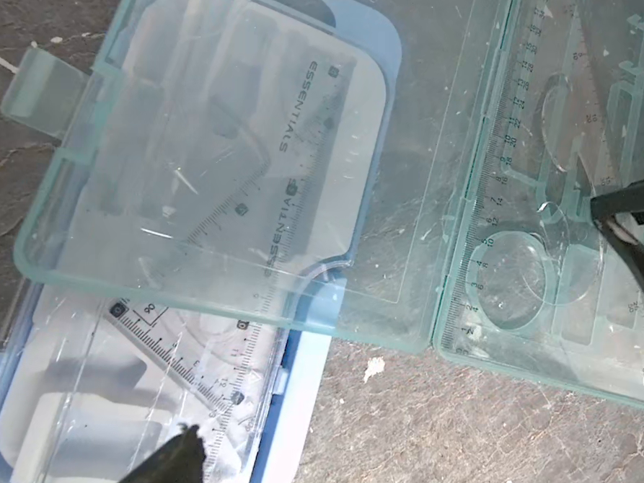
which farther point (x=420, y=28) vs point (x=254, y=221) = Point (x=420, y=28).
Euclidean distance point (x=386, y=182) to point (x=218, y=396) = 0.108 metres.
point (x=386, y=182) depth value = 0.229 metres.
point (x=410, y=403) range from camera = 0.229 metres.
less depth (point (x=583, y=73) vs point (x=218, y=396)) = Point (x=218, y=396).
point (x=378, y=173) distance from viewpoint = 0.228 metres.
